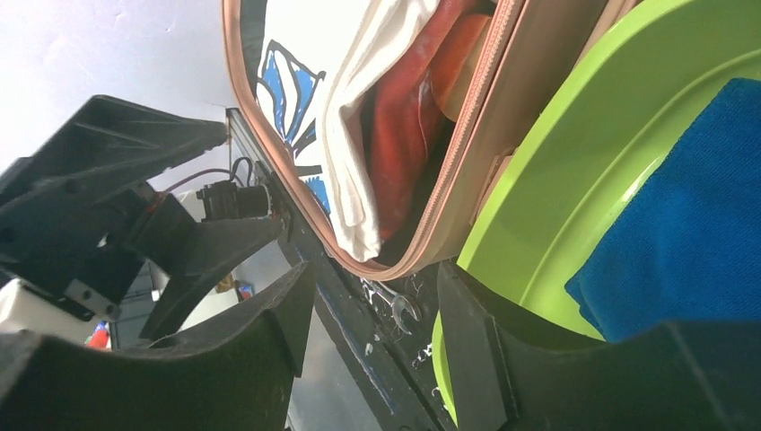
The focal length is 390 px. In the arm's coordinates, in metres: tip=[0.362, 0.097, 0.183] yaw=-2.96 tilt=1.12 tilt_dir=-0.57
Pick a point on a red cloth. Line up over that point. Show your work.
Red cloth: pixel (407, 121)
Going straight down, the gripper lands at: (581, 221)
Offset right in the image ≈ -0.066 m
Offset up in the image ≈ 0.058 m
Image right, in the arm's axes = (cos(yaw), sin(yaw)) = (cos(-2.96), sin(-2.96)) = (-0.984, -0.181)
Image up, in the arm's axes = (-sin(yaw), cos(yaw)) = (0.181, -0.984)
Move = offset right × image right + offset up × image up = -0.066 × (-0.984, -0.181) + 0.058 × (0.181, -0.984) = (0.075, -0.045) m
Goal = tip + move = (0.362, 0.097) + (0.075, -0.045) = (0.437, 0.052) m
Length of the move = √(0.075² + (-0.045)²) = 0.087 m
Already lined up (within 0.02 m)? 0.087 ≥ 0.02, so no
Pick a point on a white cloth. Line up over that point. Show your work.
White cloth: pixel (357, 24)
Going straight down, the gripper lands at: (581, 221)
Offset right in the image ≈ -0.052 m
Offset up in the image ≈ 0.102 m
Image right, in the arm's axes = (cos(yaw), sin(yaw)) = (cos(-2.96), sin(-2.96)) = (-0.984, -0.181)
Image up, in the arm's axes = (-sin(yaw), cos(yaw)) = (0.181, -0.984)
Move = offset right × image right + offset up × image up = -0.052 × (-0.984, -0.181) + 0.102 × (0.181, -0.984) = (0.070, -0.091) m
Goal = tip + move = (0.362, 0.097) + (0.070, -0.091) = (0.432, 0.006) m
Length of the move = √(0.070² + (-0.091)²) = 0.115 m
Already lined up (within 0.02 m)? 0.115 ≥ 0.02, so no
